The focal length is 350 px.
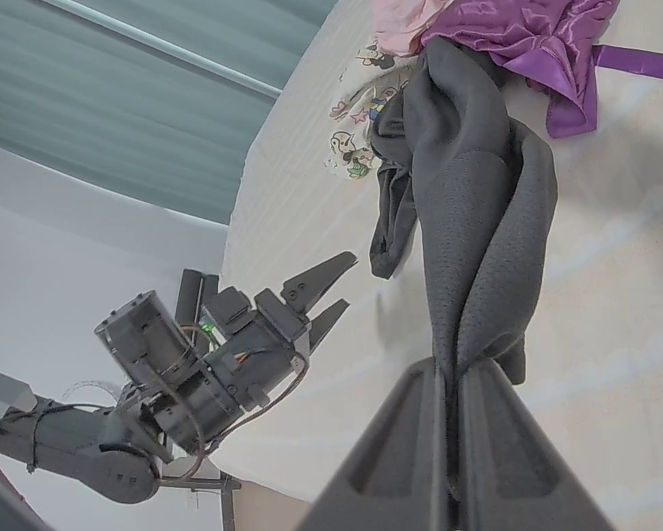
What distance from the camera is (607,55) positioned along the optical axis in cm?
17.2

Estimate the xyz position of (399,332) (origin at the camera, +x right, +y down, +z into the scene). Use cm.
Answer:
(6.8, 7.0, 37.1)

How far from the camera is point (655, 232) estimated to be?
0.15 meters

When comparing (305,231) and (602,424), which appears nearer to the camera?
(602,424)

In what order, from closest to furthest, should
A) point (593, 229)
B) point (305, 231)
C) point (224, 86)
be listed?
point (593, 229) → point (305, 231) → point (224, 86)

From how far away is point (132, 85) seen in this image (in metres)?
1.89

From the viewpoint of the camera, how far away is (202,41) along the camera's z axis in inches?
63.88

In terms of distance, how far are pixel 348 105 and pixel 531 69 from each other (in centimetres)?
24.1

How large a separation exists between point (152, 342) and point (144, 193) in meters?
2.99

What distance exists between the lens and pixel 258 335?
30.6 cm

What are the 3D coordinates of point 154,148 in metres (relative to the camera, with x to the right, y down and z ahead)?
(-1.266, -0.737, 2.371)

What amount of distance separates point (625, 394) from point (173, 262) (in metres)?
3.15

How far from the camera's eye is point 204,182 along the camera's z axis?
2.70 metres

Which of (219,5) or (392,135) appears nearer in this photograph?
(392,135)

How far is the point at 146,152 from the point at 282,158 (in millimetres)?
1830

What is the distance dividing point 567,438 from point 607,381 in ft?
0.16

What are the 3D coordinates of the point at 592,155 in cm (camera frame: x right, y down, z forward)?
(17.5, -6.9, 18.9)

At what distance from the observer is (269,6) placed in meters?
1.43

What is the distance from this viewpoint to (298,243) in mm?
736

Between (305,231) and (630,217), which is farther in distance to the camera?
(305,231)

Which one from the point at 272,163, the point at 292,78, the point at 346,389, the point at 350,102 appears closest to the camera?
the point at 350,102

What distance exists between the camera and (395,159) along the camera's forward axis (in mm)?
355

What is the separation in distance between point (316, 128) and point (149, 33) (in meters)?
1.47
